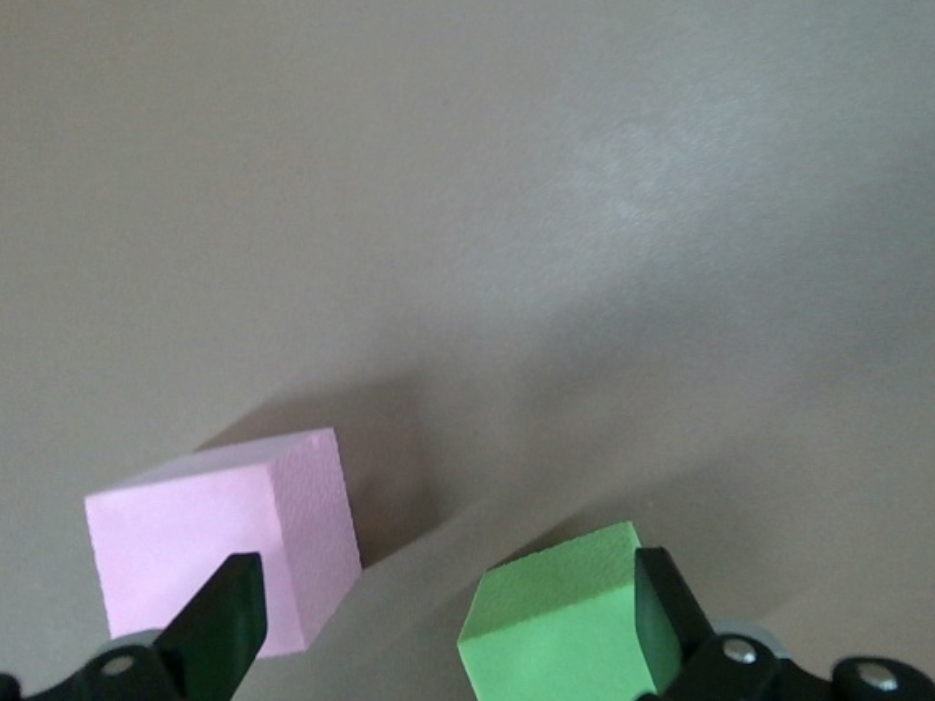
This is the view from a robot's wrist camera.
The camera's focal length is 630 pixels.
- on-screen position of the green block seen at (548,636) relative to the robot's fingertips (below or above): below
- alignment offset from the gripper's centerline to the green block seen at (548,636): 2.7 centimeters right, 3.3 centimeters down
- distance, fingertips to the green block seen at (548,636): 4.5 centimeters
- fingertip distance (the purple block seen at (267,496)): 6.4 centimeters
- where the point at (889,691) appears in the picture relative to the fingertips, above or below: below
